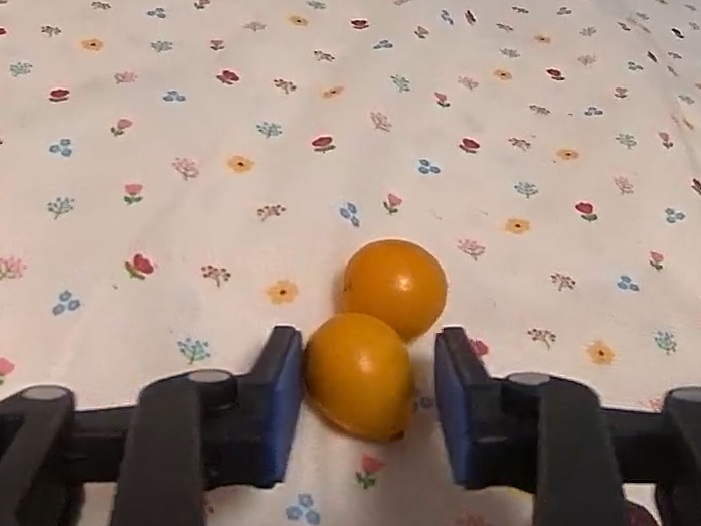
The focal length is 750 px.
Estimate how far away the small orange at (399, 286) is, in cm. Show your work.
Real size ≈ 2.5 cm
Endpoints: (348, 261), (443, 308)
Size in the image = sqrt((443 - 348)^2 + (308 - 261)^2) = 106 px
Distance = focal length * real size / size in the image = 750 * 2.5 / 106 = 17.7 cm
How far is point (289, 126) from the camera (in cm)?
23.7
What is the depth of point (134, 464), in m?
0.079
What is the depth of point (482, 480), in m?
0.105
